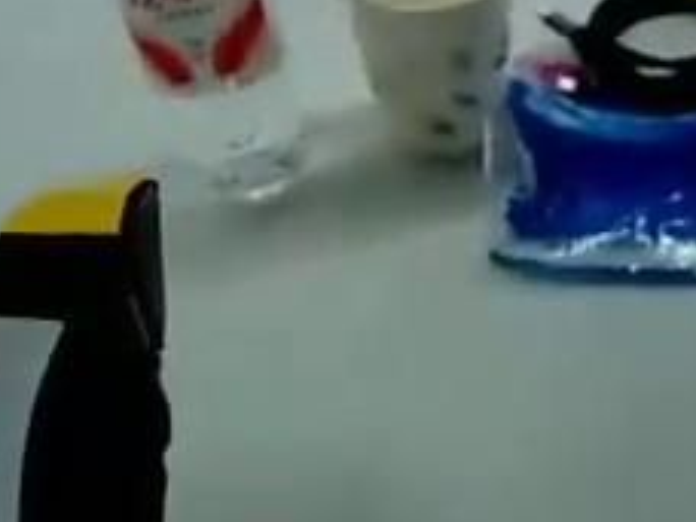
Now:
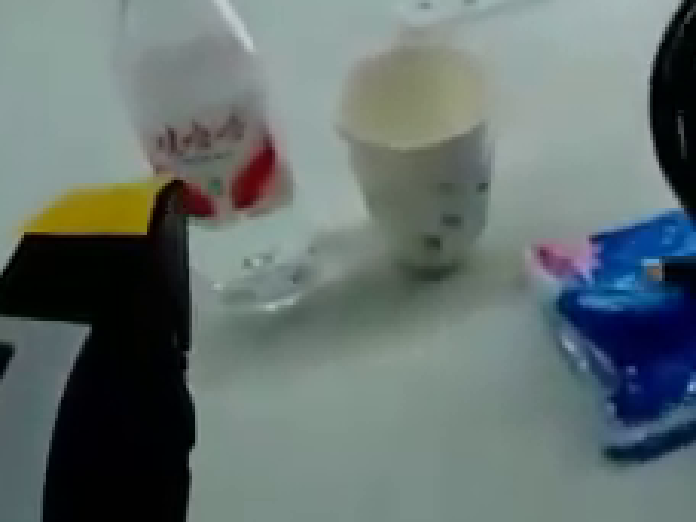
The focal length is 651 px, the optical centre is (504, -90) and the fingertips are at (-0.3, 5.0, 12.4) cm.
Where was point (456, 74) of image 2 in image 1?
out of view
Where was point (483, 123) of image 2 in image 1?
out of view
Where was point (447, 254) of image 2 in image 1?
[459, 141]
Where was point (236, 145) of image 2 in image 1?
out of view
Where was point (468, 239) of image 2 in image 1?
[481, 121]
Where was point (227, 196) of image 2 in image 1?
[208, 62]
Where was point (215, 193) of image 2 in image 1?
[194, 58]
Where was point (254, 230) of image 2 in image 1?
[239, 102]
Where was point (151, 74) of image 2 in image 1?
out of view
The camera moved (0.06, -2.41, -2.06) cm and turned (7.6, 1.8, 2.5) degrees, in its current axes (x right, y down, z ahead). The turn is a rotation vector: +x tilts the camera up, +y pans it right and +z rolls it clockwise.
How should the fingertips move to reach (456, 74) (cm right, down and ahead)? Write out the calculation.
Match in image 1: out of view, so can't triangulate
Depth ~ 27.0 cm
Right of the camera ~ -2.1 cm
Down from the camera ~ 7.0 cm
From the fingertips = (right, down, depth) - fingertips = (-2.1, 7.0, 27.0) - (-0.3, 5.0, 12.4) = (-1.8, 2.0, 14.6) cm
Between the fingers? no
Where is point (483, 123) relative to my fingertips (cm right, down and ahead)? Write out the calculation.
Match in image 1: out of view, so can't triangulate
Depth ~ 23.7 cm
Right of the camera ~ -0.8 cm
Down from the camera ~ 8.1 cm
From the fingertips = (right, down, depth) - fingertips = (-0.8, 8.1, 23.7) - (-0.3, 5.0, 12.4) = (-0.5, 3.1, 11.3) cm
Between the fingers? no
